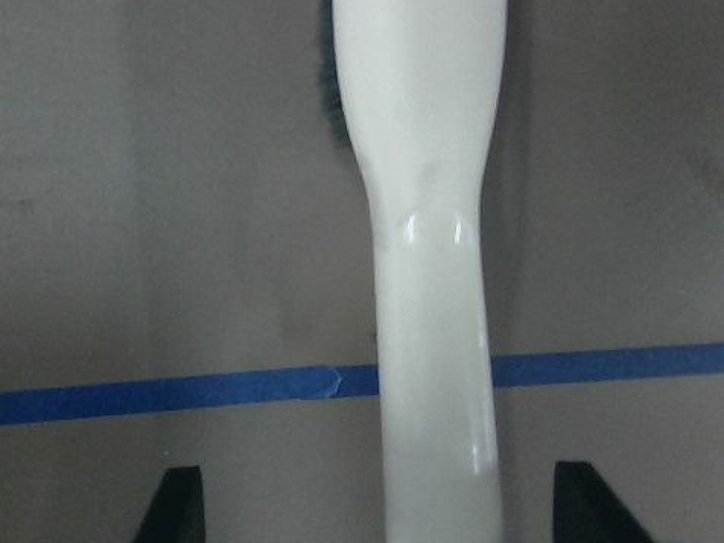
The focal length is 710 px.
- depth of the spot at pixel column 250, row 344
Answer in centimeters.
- The z-distance from the camera to the spot at pixel column 250, row 344 is 21.0 cm.
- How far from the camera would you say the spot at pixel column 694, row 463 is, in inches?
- The distance from the camera to the spot at pixel column 694, row 463 is 9.3 in.
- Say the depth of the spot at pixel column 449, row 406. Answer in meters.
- In this image, the depth of the spot at pixel column 449, row 406 is roughly 0.166 m.
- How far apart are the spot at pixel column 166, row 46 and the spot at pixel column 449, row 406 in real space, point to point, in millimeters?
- A straight line from the spot at pixel column 166, row 46 to the spot at pixel column 449, row 406 would be 123 mm long.
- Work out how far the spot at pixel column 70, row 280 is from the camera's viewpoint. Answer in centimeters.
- From the viewpoint of this photo, the spot at pixel column 70, row 280 is 20.0 cm away.
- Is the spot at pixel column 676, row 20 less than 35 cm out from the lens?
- yep
